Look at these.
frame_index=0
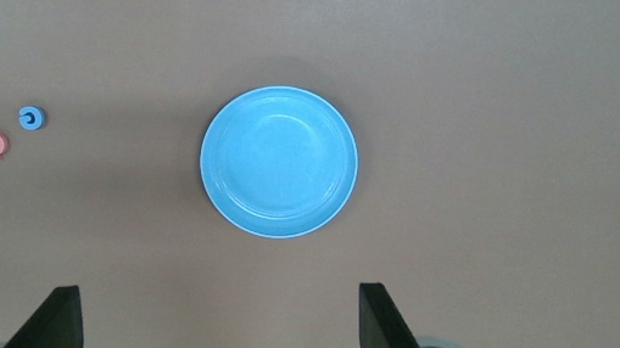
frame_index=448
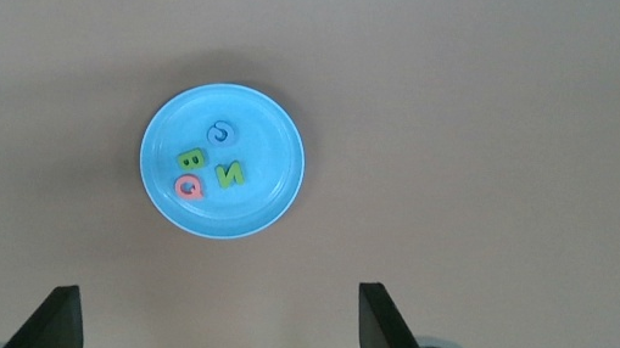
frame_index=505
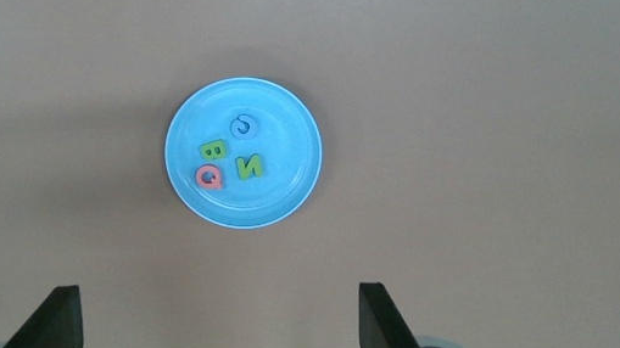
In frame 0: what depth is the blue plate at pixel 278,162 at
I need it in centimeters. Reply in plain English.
The z-distance from the camera to the blue plate at pixel 278,162 is 61.4 cm.
